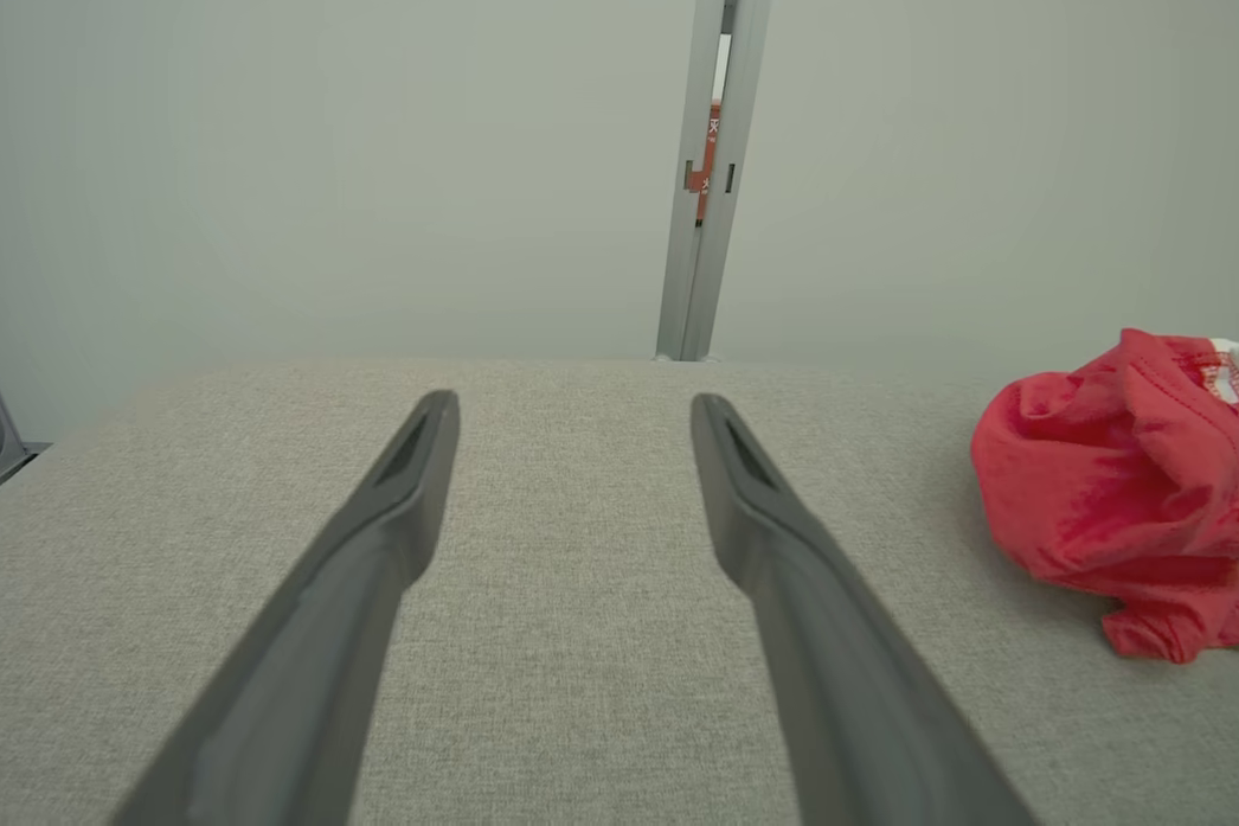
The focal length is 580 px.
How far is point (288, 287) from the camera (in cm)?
77.4
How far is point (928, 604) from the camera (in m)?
0.26
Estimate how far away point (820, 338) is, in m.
0.82
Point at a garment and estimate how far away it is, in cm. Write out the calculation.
Position in the image: (1137, 450)
Endpoints: (1117, 346), (1180, 661)
Apparent span = sqrt((1180 - 1117)^2 + (661 - 346)^2) = 321 px
True span: about 13.3 cm
Depth = focal length * true span / apparent span = 580 * 13.3 / 321 = 24.0 cm
